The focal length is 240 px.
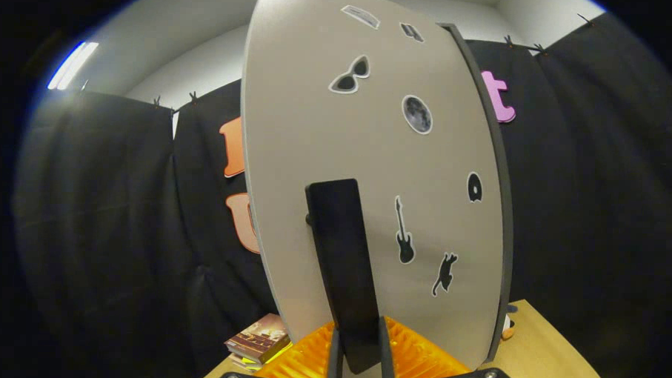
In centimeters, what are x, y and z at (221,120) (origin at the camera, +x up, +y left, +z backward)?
(39.4, 55.7, -105.1)

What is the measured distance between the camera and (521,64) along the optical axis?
0.724 metres

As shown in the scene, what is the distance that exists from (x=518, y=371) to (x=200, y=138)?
5.268 ft

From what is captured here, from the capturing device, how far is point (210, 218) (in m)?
1.028

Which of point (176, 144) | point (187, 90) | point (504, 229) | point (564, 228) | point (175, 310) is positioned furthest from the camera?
point (187, 90)

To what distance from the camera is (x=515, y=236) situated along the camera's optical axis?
73.3 centimetres

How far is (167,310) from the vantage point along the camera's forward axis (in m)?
0.821

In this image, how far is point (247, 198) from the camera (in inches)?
37.77

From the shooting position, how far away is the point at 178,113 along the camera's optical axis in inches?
45.79

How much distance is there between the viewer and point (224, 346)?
87.2cm

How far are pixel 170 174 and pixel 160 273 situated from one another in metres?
0.562

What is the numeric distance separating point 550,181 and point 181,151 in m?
1.729

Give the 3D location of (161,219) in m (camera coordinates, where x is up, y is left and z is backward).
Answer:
(-0.128, 0.863, -0.957)

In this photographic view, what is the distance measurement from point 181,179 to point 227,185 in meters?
0.315

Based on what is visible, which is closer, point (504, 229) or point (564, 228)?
point (504, 229)

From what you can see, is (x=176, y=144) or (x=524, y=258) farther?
(x=176, y=144)

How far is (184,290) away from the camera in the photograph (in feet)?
2.982
